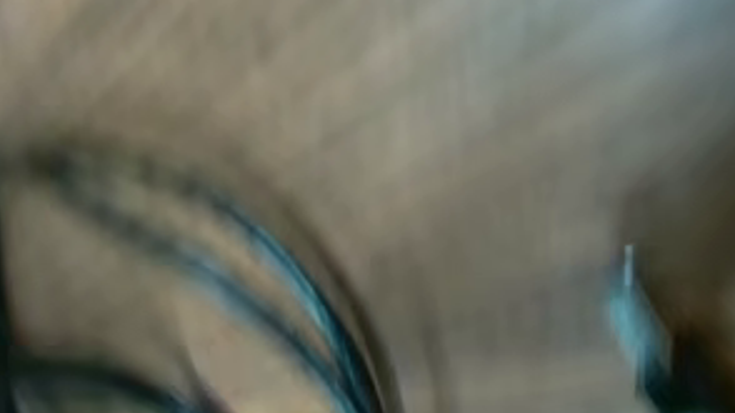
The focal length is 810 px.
Query: What's the 3D distance the spot at (656,21) to the spot at (296,176)?
(1) 39 millimetres
(2) 68 millimetres
Result: 2
Query: What's the z-distance of the spot at (656,21) from the camera?
(1) 107 millimetres
(2) 218 millimetres
(3) 313 millimetres
(4) 153 millimetres
Result: 1
Query: Check whether the spot at (333,286) lies at a greater depth than the spot at (656,96).
(1) No
(2) Yes
Result: 2
Query: Next, the distance between the spot at (678,406) and the spot at (91,229).
(1) 282 millimetres
(2) 59 millimetres
(3) 129 millimetres
Result: 3
Query: camera-to-spot at (296,176) minus camera-to-spot at (678,406)?
(1) 26 millimetres
(2) 233 millimetres
(3) 54 millimetres
(4) 112 millimetres
Result: 1
Query: what depth is the spot at (91,229) at
(1) 185 millimetres
(2) 102 millimetres
Result: 1
